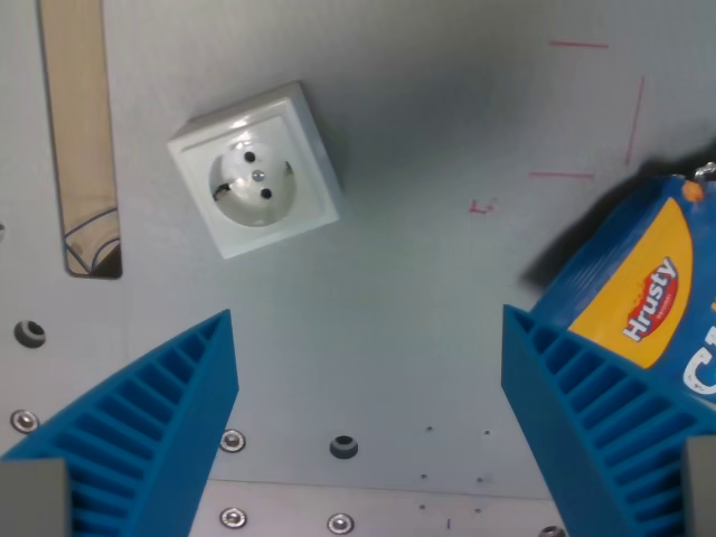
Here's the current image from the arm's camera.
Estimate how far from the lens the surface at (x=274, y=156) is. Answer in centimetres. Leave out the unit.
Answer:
31.8
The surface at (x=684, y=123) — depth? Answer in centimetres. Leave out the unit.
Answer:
34.9
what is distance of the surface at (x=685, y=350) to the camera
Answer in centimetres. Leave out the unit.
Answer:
36.6
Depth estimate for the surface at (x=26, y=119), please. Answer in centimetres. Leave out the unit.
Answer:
35.0
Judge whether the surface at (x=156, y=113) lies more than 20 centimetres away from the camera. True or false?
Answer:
true
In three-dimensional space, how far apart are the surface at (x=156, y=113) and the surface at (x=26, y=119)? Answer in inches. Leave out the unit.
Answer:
2.6
